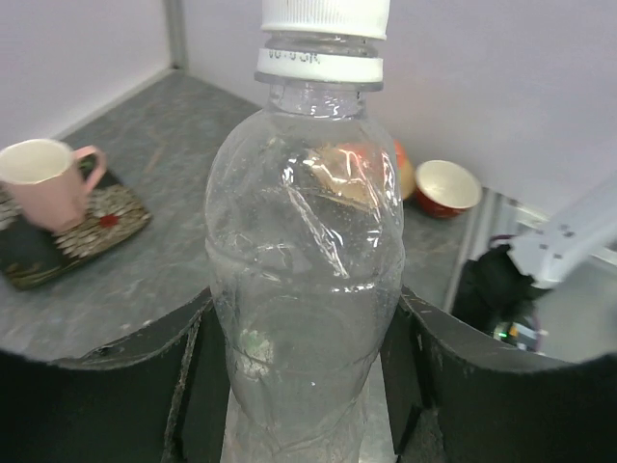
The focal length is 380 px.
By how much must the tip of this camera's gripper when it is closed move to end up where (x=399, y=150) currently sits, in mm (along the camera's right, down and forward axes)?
(159, -170, 548)

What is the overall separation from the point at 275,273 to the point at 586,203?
1.435 ft

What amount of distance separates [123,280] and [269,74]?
0.507m

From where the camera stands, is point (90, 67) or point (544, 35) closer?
point (544, 35)

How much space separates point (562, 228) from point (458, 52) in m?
0.362

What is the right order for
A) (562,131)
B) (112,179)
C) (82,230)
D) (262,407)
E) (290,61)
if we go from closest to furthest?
1. (290,61)
2. (262,407)
3. (82,230)
4. (112,179)
5. (562,131)

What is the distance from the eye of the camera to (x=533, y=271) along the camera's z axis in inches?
17.18

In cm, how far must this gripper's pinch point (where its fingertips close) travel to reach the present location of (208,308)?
5.2

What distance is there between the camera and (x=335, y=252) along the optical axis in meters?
0.086

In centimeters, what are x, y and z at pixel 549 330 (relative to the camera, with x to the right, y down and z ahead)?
(36.5, 15.2, 58.1)

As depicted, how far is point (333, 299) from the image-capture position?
87 mm

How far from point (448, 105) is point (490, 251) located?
33.1cm

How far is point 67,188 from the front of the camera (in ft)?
1.570

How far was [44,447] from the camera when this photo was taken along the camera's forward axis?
0.044 meters

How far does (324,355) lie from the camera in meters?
0.094

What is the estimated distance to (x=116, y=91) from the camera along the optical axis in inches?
29.76

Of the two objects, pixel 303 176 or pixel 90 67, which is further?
pixel 90 67

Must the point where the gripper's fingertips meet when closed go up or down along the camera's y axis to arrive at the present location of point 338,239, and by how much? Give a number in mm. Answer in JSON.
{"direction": "up", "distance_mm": 17}

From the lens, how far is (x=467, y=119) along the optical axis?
69.2cm

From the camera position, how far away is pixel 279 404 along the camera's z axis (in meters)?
0.102

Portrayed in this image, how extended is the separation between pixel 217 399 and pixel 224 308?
30 mm

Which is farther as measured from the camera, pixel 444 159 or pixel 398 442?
pixel 444 159

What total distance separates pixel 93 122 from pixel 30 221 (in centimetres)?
24.7

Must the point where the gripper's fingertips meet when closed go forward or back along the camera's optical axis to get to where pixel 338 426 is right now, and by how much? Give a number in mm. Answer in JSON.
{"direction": "back", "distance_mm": 39}

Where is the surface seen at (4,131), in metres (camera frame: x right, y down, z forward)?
(-0.494, -0.161, 0.594)

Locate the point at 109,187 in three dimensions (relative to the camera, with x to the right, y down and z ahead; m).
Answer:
(-0.323, -0.071, 0.591)

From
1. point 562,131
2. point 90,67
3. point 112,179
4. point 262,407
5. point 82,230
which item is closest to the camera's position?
point 262,407
